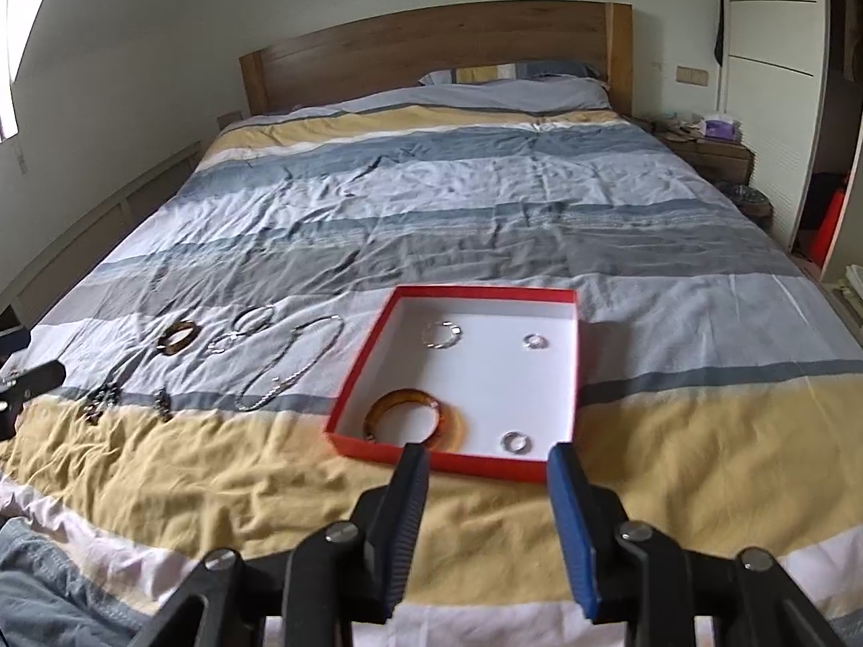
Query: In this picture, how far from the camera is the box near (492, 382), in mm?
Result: About 399 mm.
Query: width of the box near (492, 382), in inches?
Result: About 8.5 in.
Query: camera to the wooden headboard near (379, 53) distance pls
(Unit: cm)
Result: About 148.3 cm.
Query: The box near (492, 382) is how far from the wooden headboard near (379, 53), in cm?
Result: About 179.6 cm.
